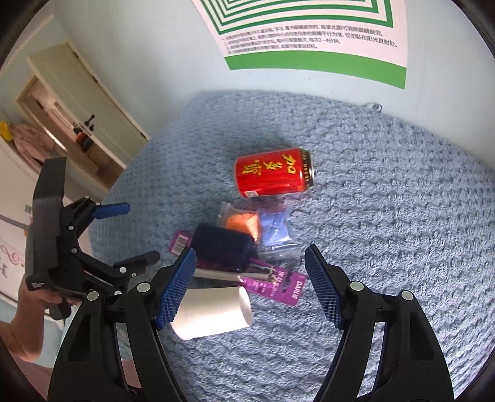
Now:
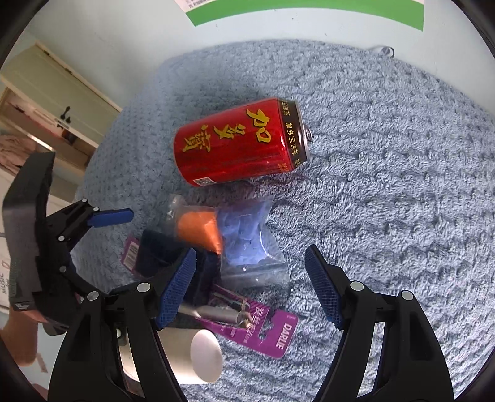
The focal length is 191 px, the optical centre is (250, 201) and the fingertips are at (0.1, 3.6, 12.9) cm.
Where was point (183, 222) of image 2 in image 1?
[232, 220]
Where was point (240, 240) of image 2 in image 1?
[273, 227]
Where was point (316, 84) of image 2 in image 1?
[322, 136]
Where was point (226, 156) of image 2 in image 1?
[268, 179]
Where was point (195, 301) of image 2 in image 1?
[238, 269]
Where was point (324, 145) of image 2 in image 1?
[323, 177]
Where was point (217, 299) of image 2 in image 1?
[252, 268]
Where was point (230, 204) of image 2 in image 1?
[266, 208]
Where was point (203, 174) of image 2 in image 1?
[252, 189]
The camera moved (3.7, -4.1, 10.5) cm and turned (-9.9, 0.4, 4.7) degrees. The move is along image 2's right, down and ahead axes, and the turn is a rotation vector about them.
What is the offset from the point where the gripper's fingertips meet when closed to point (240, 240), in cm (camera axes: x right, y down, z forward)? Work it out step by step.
In image 1: (273, 227)
Lens distortion: small
Corrected for the turn = (273, 227) rotated by (9.9, -0.4, -4.7) degrees = (272, 192)
Parallax in y = 192 - 240 = -48 px
Pixels from centre = 192 - 201 = -9 px
Depth = (focal length * move down - pixels from centre * move ahead) / parallax = (191 * (-4.1) - (-9) * 10.5) / (-48) = (-783.1 - (-94.5)) / (-48) = -688.6 / (-48) = 14.3 cm
Right of the camera = (x - centre x) * depth / focal length = (240 - 250) * 14.3 / 191 = -0.7 cm
Down from the camera = (y - centre y) * depth / focal length = (240 - 201) * 14.3 / 191 = 2.9 cm
Offset = (right, down, depth) - fingertips = (-0.7, 2.9, 14.3) - (0.1, 3.6, 12.9) = (-0.8, -0.7, 1.4) cm
Between the fingers? no
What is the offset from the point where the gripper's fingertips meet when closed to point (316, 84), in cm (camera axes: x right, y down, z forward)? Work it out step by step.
In image 1: (322, 136)
Lens distortion: too large to triangulate
Depth by eye: about 19.4 cm
Right of the camera: about 8.2 cm
Down from the camera: about -14.6 cm
Offset = (right, down, depth) - fingertips = (8.2, -14.6, 19.4) - (0.1, 3.6, 12.9) = (8.1, -18.2, 6.5) cm
Between the fingers? no
